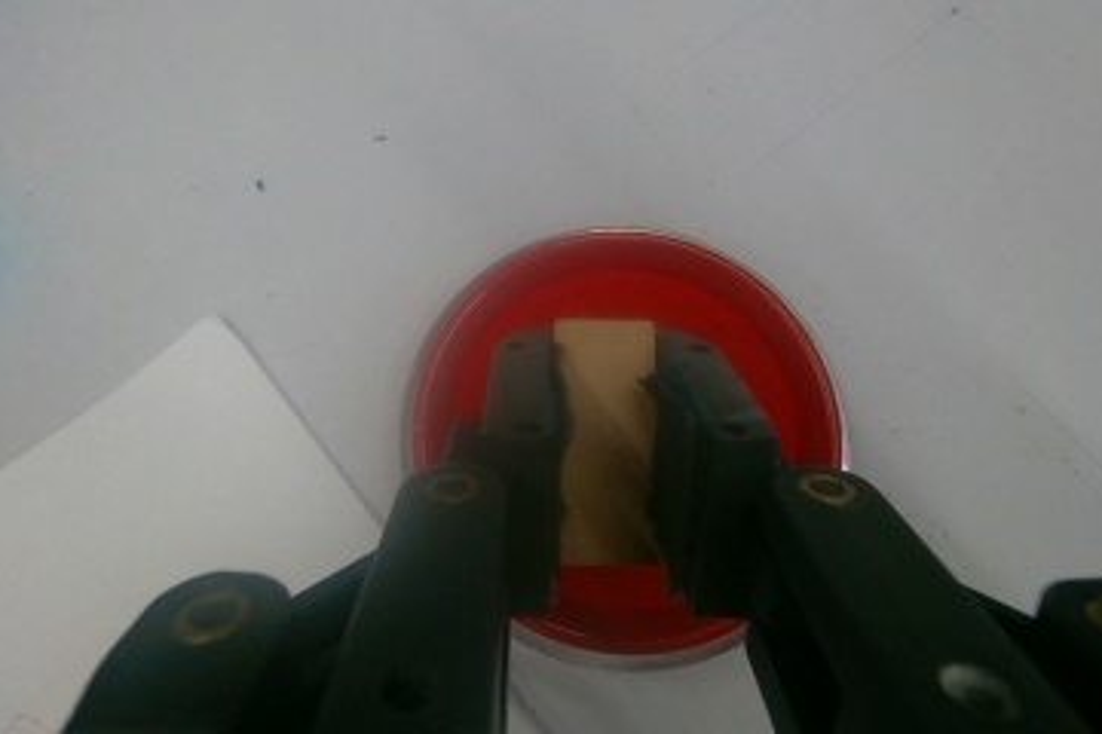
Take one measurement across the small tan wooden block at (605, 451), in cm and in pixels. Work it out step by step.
Physical size ≈ 3.4 cm
Edges: (604, 322), (607, 563)
Apparent size = √((607 - 604)² + (563 - 322)²) = 241 px
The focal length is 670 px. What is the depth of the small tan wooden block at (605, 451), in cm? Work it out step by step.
Distance from the camera = focal length × physical size / apparent size = 670 × 3.4 / 241 = 9.5 cm
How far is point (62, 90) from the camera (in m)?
0.155
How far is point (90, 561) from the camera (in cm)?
12.4
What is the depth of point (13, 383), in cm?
13.4
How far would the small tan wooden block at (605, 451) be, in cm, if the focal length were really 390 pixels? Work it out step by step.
Distance from the camera = focal length × physical size / apparent size = 390 × 3.4 / 241 = 5.5 cm
